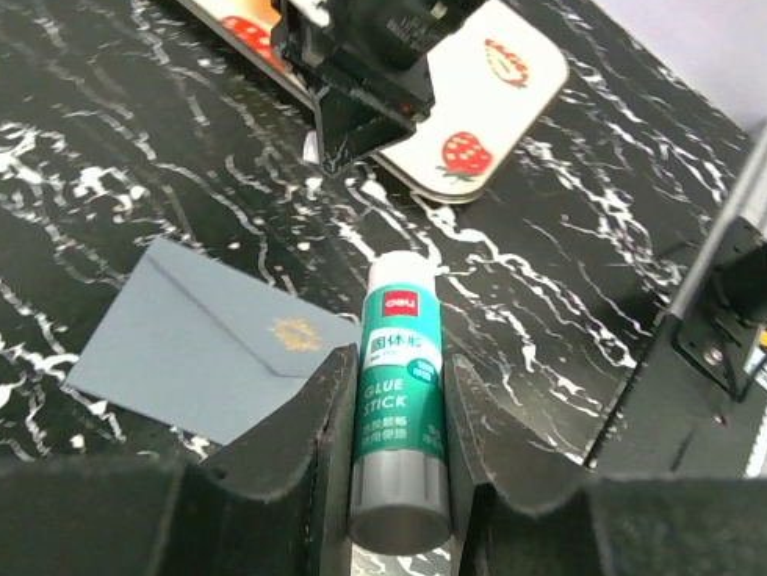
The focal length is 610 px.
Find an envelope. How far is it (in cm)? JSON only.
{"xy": [198, 349], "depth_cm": 37.8}
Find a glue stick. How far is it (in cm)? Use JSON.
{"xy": [401, 418], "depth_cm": 11.8}
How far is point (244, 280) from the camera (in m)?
0.41
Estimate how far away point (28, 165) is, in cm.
39.2
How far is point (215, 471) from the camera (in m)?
0.07
